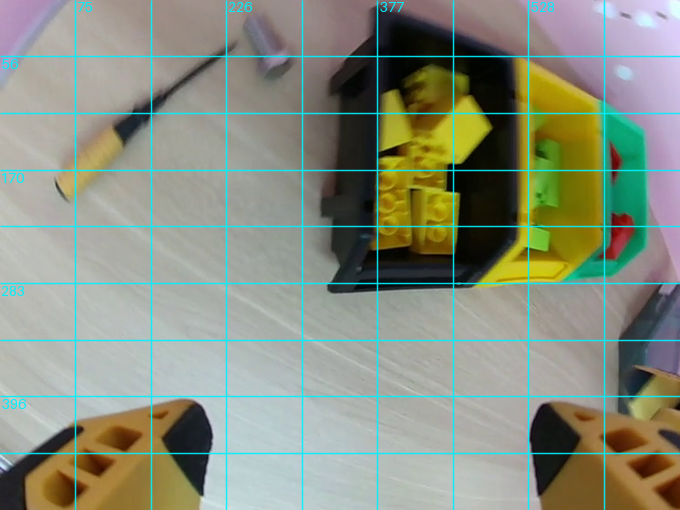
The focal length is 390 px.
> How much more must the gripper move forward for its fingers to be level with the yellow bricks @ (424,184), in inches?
8.5in.
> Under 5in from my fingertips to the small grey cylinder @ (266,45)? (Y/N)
N.
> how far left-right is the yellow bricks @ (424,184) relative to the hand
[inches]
1.7in to the right.
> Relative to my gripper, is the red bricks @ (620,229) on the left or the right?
Right.
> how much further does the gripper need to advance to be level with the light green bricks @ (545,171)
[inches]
10.0in.
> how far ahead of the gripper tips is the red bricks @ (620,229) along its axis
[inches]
9.9in.
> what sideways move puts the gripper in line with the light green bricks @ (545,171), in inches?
6.4in to the right.
